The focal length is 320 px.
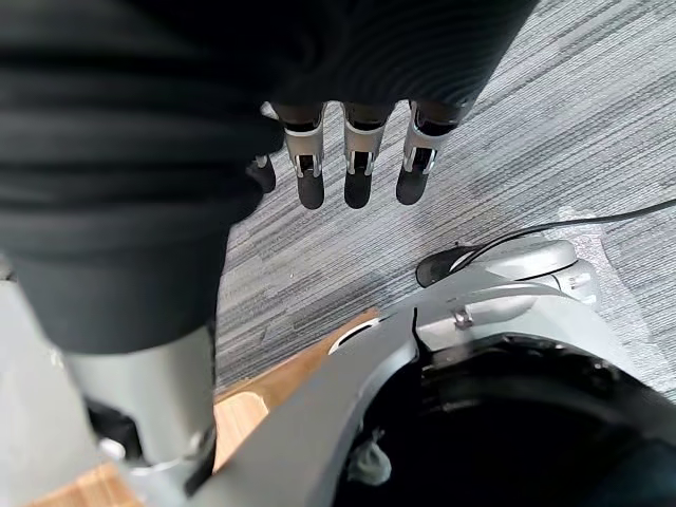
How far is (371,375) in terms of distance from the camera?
0.10m

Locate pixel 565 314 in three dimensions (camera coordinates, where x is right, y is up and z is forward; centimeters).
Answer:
(15.3, -3.1, 20.6)

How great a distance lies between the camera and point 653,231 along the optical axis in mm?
518

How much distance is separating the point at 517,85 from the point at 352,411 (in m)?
0.71

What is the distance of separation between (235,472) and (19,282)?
0.06 metres

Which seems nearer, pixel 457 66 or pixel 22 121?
pixel 22 121

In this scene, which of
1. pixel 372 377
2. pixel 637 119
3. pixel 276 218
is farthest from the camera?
pixel 276 218

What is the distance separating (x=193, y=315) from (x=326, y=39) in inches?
2.49

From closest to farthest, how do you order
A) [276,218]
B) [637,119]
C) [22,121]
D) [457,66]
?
[22,121]
[457,66]
[637,119]
[276,218]

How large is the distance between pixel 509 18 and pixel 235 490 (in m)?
0.12

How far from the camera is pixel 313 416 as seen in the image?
83 millimetres

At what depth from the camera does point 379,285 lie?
66.1 centimetres

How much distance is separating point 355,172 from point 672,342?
26.35 inches

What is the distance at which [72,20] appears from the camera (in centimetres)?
4.4

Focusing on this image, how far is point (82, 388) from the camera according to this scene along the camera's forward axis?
71mm

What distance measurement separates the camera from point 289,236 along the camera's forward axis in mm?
753

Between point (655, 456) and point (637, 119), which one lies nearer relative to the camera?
point (655, 456)

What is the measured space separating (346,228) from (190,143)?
64.7 cm

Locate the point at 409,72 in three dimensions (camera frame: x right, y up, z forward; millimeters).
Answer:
(18, 44, 73)

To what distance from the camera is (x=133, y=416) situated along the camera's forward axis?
7.1 centimetres

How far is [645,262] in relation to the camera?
52.3 cm

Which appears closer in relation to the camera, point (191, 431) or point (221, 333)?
point (191, 431)

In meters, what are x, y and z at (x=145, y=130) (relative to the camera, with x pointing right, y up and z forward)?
(-0.028, 0.020, 0.048)
